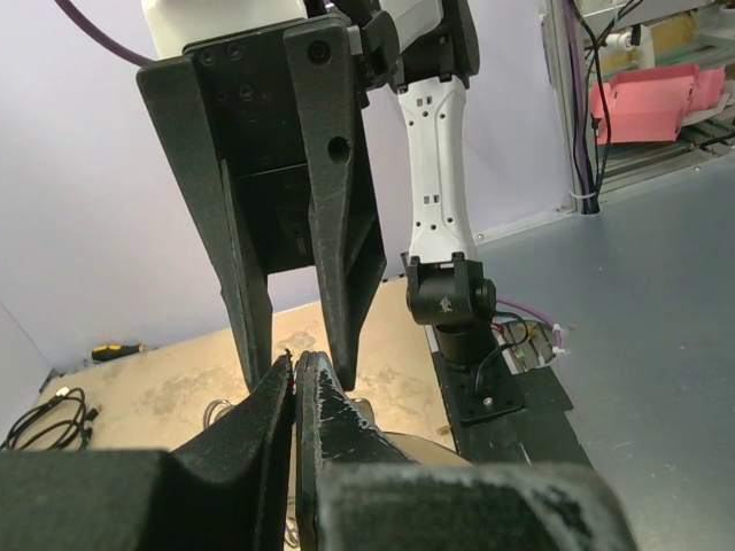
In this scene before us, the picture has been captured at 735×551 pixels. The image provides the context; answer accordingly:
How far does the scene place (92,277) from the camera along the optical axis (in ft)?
2.787

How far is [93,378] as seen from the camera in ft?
2.784

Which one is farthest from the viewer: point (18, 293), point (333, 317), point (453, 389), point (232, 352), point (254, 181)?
point (18, 293)

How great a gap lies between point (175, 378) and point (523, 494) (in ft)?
2.690

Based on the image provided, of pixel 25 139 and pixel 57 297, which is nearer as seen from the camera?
pixel 25 139

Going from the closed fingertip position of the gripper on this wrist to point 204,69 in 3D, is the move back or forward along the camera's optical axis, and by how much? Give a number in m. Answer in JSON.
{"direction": "forward", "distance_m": 0.022}

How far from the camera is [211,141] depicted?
0.167 metres

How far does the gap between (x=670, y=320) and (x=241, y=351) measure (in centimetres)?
55.3

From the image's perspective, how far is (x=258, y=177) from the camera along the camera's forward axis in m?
0.186

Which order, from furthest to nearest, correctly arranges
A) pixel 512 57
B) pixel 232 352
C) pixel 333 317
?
1. pixel 232 352
2. pixel 512 57
3. pixel 333 317

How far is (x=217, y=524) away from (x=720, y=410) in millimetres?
537

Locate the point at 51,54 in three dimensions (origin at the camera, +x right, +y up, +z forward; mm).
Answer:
(-447, 312, 661)

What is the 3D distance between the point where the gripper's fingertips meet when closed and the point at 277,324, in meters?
0.687

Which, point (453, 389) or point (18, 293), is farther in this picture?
point (18, 293)

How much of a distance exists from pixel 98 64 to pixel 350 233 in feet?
2.226

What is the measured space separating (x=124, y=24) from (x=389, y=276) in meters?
0.552

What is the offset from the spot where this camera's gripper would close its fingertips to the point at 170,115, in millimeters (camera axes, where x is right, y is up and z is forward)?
(-48, 81, 18)

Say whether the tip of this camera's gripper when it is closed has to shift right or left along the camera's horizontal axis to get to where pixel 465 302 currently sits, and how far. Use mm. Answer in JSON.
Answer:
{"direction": "right", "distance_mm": 116}

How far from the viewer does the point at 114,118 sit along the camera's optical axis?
0.711 meters

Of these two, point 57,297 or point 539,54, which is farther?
point 57,297

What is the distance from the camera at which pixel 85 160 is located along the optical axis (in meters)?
0.740

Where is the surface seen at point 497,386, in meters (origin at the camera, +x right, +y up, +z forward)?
(0.142, -0.122, 0.554)

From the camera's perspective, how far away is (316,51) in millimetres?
164

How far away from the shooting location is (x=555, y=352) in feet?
1.882

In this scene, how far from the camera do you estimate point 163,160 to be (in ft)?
2.450

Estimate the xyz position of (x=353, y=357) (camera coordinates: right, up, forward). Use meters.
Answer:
(-0.005, -0.027, 0.160)

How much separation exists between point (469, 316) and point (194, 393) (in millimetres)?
444
